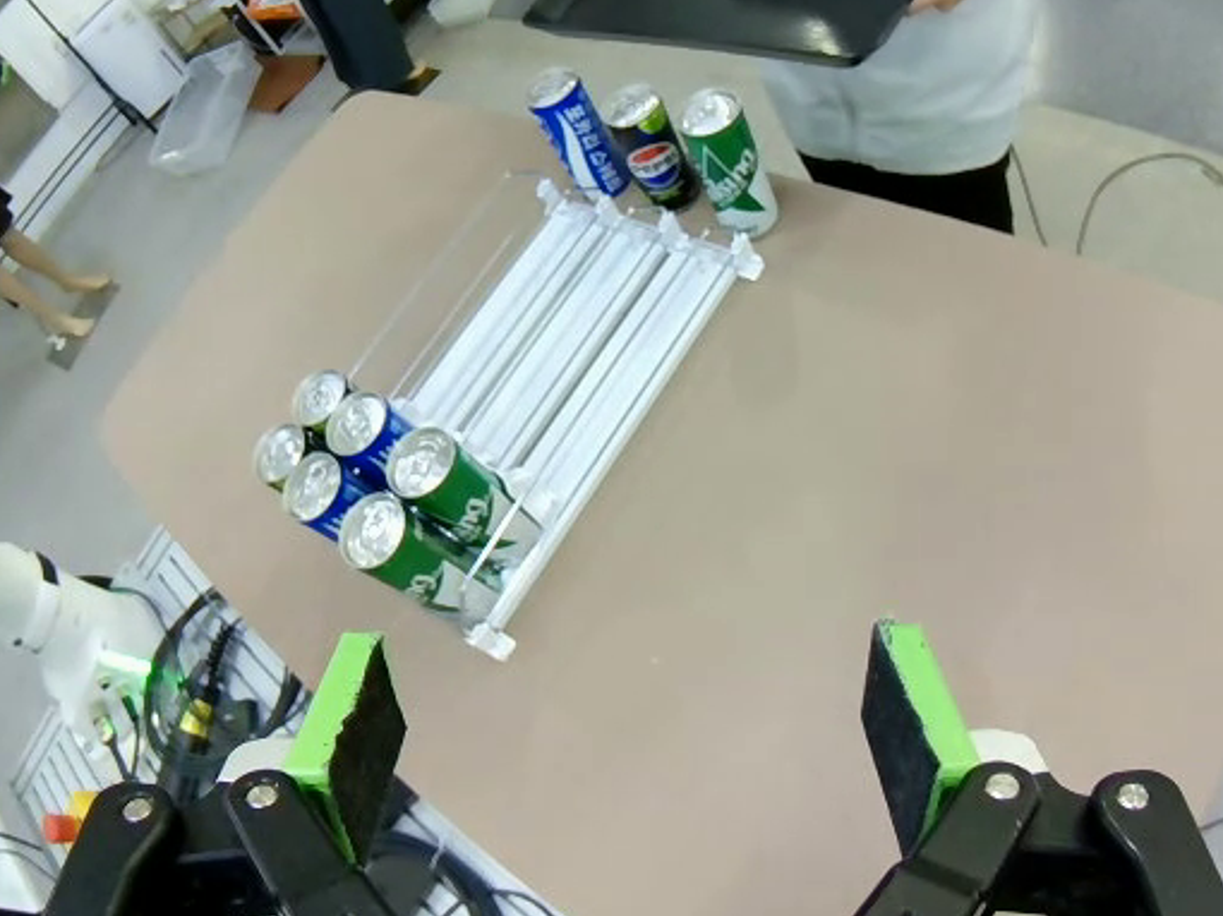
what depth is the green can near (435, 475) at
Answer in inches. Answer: I'd estimate 21.3 in.
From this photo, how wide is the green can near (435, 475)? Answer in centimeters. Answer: Around 4.8 cm across.
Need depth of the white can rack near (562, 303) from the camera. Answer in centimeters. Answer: The depth is 76.8 cm.
